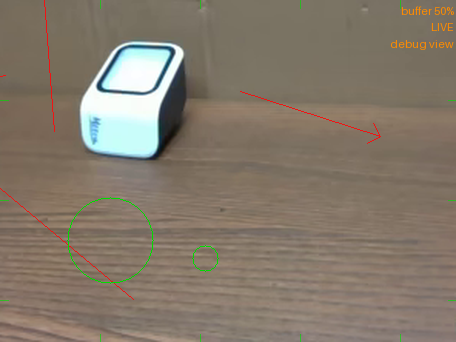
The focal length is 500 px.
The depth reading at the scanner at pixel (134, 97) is 516 mm.
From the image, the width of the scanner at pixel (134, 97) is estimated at 113 mm.
